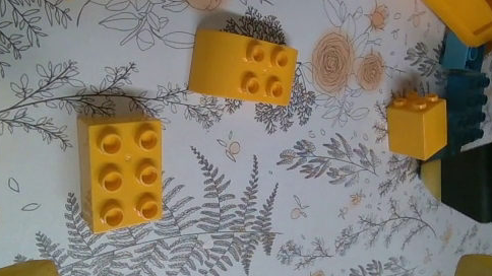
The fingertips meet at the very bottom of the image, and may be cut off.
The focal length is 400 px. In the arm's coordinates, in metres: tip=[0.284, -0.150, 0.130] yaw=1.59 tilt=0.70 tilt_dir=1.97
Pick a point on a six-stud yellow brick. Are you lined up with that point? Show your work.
Six-stud yellow brick: pixel (120, 149)
Spot straight below the gripper: (118, 178)
Error right in the picture ≈ 0.001 m
Error up in the picture ≈ 0.012 m
Picture right, in the arm's axes = (cos(yaw), sin(yaw)) = (cos(1.59), sin(1.59)) = (-0.019, 1.000)
Picture up, in the arm's axes = (-sin(yaw), cos(yaw)) = (-1.000, -0.019)
Move = error right * picture right + error up * picture up = 0.001 * (-0.019, 1.000) + 0.012 * (-1.000, -0.019) = (-0.012, 0.001) m
Goal = tip + move = (0.284, -0.150) + (-0.012, 0.001) = (0.272, -0.149) m
Length of the move = sqrt((-0.012)^2 + 0.001^2) = 0.012 m
Lined up (within 0.02 m)? 0.012 < 0.02, so yes
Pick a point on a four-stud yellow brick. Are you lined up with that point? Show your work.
Four-stud yellow brick: pixel (233, 66)
Spot straight below the gripper: (118, 178)
Error right in the picture ≈ 0.062 m
Error up in the picture ≈ 0.044 m
Picture right, in the arm's axes = (cos(yaw), sin(yaw)) = (cos(1.59), sin(1.59)) = (-0.019, 1.000)
Picture up, in the arm's axes = (-sin(yaw), cos(yaw)) = (-1.000, -0.019)
Move = error right * picture right + error up * picture up = 0.062 * (-0.019, 1.000) + 0.044 * (-1.000, -0.019) = (-0.045, 0.061) m
Goal = tip + move = (0.284, -0.150) + (-0.045, 0.061) = (0.239, -0.089) m
Length of the move = sqrt((-0.045)^2 + 0.061^2) = 0.076 m
Lined up (within 0.02 m)? 0.076 >= 0.02, so no
